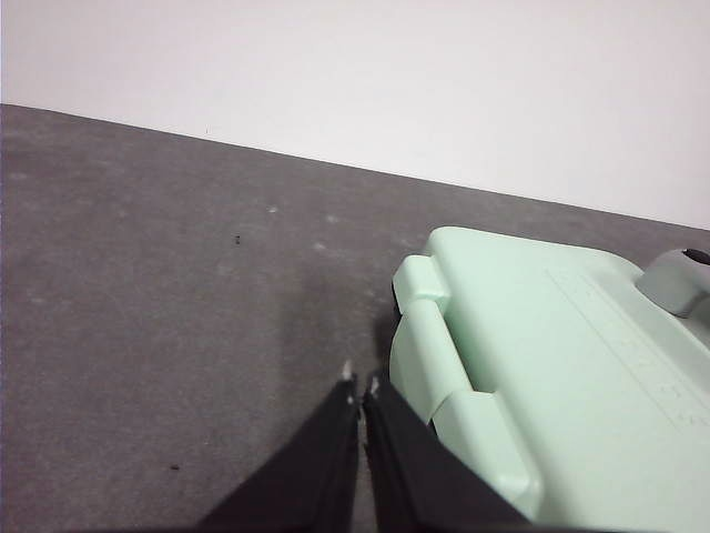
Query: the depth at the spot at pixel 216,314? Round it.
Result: 35 centimeters, roughly.
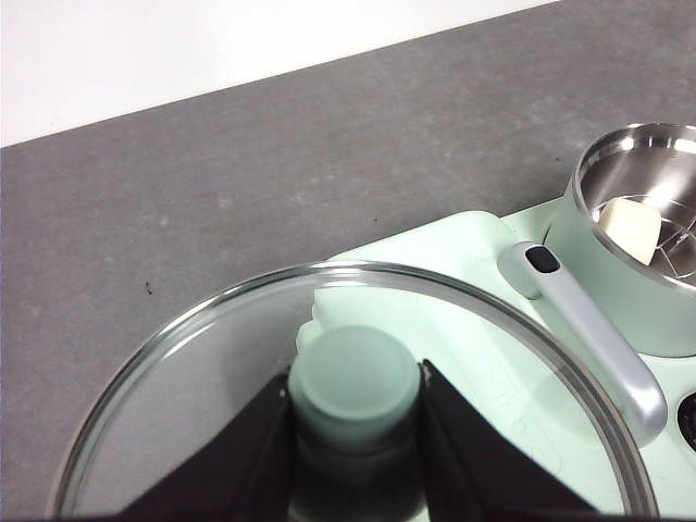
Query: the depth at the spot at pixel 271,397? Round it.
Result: 10 centimeters, roughly.
